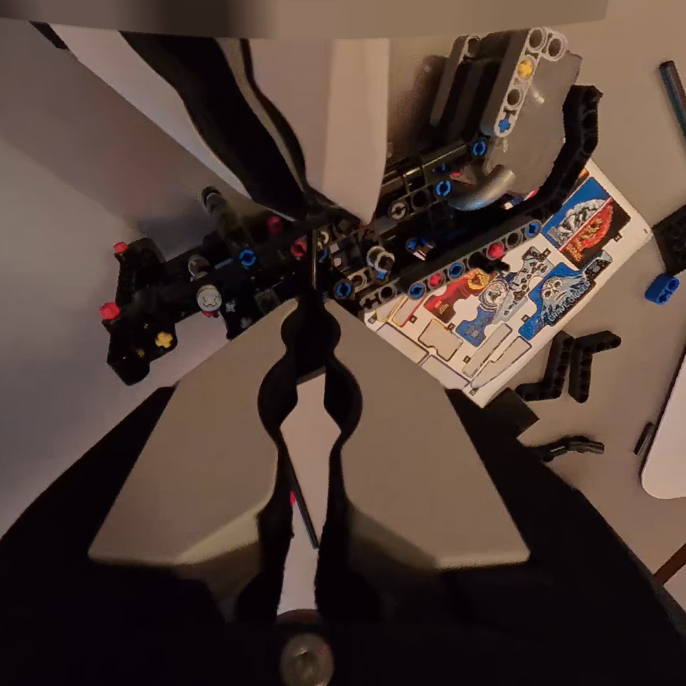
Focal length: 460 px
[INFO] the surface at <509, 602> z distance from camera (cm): 6.1
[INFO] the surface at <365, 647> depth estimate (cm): 5.1
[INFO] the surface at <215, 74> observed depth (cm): 9.9
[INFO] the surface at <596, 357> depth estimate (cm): 27.3
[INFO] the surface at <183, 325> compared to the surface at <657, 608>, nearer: surface at <657, 608>
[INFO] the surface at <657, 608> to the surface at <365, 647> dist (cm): 3.9
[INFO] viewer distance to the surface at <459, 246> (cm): 16.7
